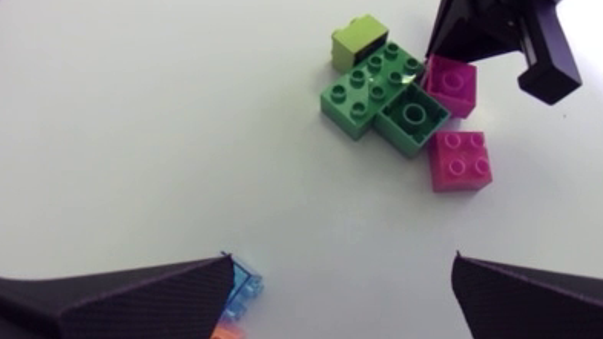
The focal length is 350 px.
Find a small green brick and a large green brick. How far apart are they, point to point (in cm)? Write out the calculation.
Small green brick: pixel (411, 117), depth ≈ 20.3 cm
Large green brick: pixel (358, 95), depth ≈ 20.0 cm
Offset in the image plane ≈ 3.4 cm
Depth offset = 20.3 − 20.0 = 0.3 cm
Total distance = √(offset in the image plane² + depth offset²) = √(3.4² + 0.3²) = 3.4 cm
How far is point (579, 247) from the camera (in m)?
0.193
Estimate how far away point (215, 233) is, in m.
0.190
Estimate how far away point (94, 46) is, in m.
0.234
